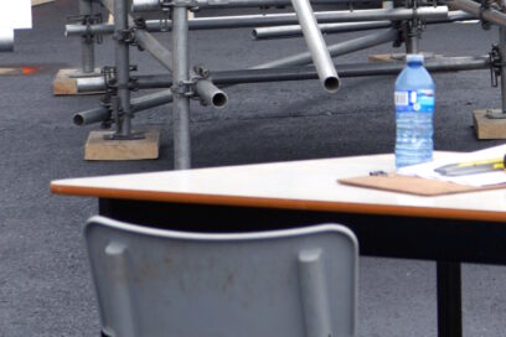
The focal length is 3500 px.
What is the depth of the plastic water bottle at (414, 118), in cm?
737.1
